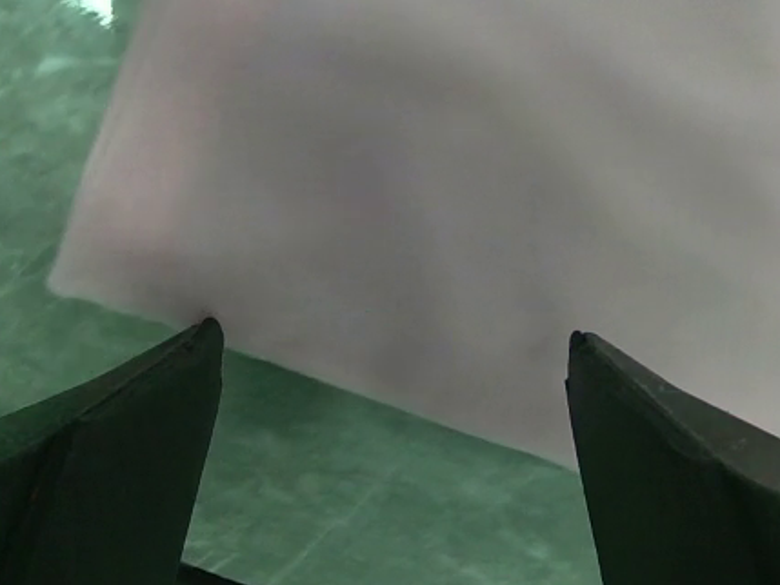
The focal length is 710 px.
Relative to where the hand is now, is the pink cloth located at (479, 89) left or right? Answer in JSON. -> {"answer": "right"}
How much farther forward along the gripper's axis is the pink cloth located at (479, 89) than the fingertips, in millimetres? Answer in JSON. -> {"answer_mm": 41}
